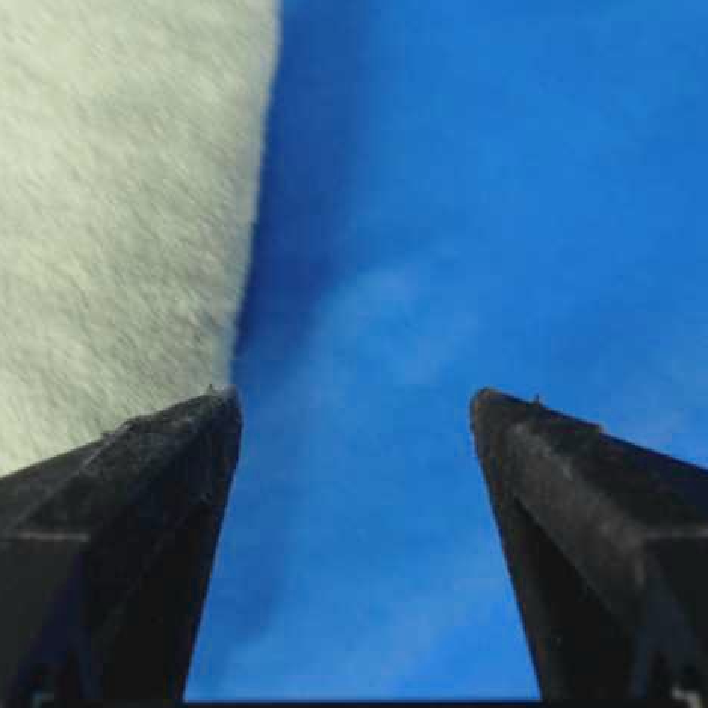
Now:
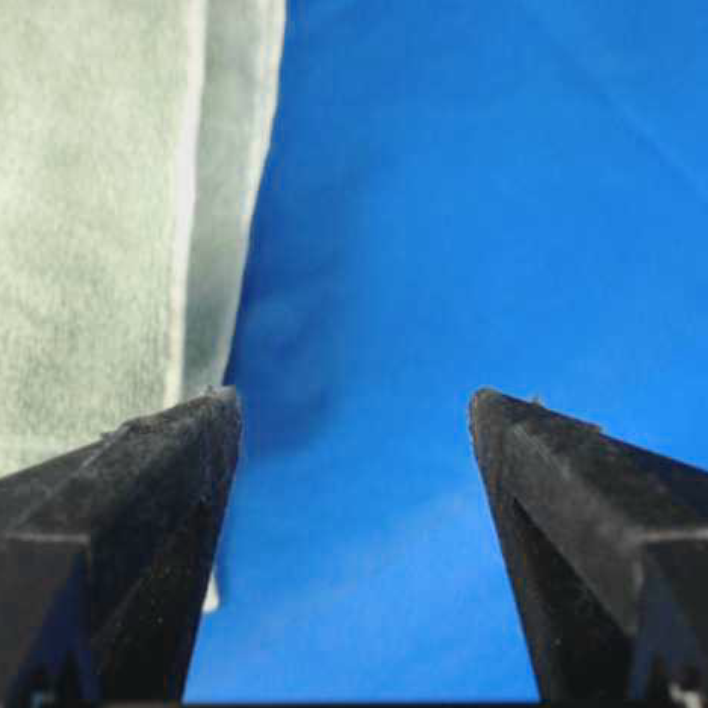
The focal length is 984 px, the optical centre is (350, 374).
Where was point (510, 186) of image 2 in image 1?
[632, 108]
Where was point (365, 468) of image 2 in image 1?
hidden
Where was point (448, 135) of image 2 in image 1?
[556, 51]
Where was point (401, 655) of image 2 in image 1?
hidden
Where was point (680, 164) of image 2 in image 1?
out of view
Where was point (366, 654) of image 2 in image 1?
[516, 656]
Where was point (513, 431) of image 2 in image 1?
on the gripper
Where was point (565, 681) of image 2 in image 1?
on the gripper
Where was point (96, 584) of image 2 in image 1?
on the gripper
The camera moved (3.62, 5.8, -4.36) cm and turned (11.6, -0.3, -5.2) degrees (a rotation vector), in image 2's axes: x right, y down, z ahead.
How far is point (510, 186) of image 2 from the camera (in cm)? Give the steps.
In image 1: (632, 108)
Lens distortion: small
Without the rotation = (632, 108) rotated by (-11.6, 0.3, 5.2) degrees = (642, 339)
Parallax in y = 339 - 186 = 153 px
Pixels from centre = 339 - 374 = -35 px
Depth = (focal length × move down - pixels from centre × move ahead) / parallax = (984 × 5.8 - (-35) × (-4.36)) / 153 = (5707.2 - 152.6) / 153 = 5554.6 / 153 = 36.3 cm
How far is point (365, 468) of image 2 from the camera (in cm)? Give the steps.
In image 1: hidden, so can't triangulate
Depth ≈ 33.6 cm
